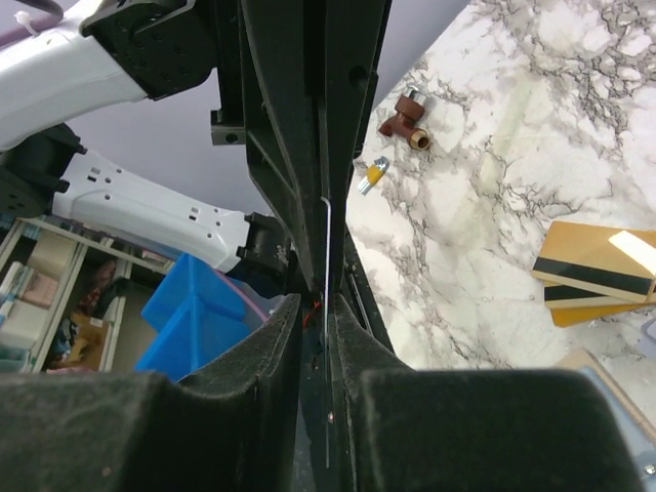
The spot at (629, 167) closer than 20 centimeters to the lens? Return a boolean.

false

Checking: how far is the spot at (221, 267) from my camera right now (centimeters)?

The spot at (221, 267) is at a depth of 47.9 centimeters.

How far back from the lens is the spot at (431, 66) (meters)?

Measured from the camera, the spot at (431, 66) is 0.598 meters away.

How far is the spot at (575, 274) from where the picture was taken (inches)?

The distance from the camera to the spot at (575, 274) is 12.6 inches.

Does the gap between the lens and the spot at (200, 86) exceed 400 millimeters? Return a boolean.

true

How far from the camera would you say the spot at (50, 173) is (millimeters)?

Relative to the camera, the spot at (50, 173) sits at a depth of 374 millimeters.

